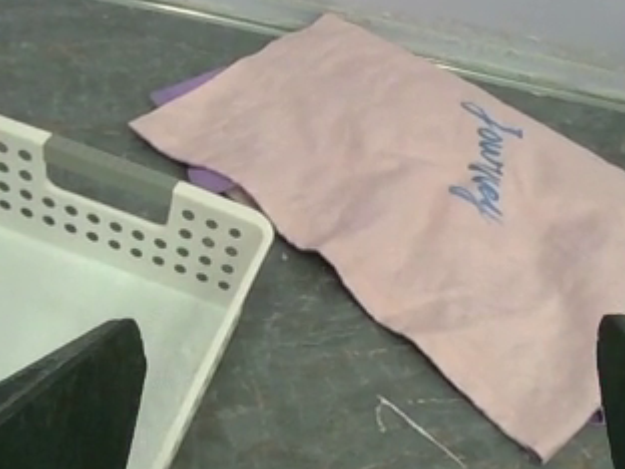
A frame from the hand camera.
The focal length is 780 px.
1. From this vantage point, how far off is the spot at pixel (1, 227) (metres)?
From the viewpoint of this photo, the spot at pixel (1, 227) is 0.518 metres away.
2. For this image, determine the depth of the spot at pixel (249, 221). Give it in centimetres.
From the lens, the spot at pixel (249, 221) is about 45.4 centimetres away.
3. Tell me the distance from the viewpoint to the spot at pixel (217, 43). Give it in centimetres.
The spot at pixel (217, 43) is at a depth of 70.9 centimetres.
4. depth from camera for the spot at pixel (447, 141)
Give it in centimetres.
The depth of the spot at pixel (447, 141) is 63.2 centimetres.
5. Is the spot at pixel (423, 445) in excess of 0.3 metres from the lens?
Yes.
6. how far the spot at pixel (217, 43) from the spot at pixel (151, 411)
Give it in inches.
The actual distance between the spot at pixel (217, 43) and the spot at pixel (151, 411) is close to 14.7 inches.
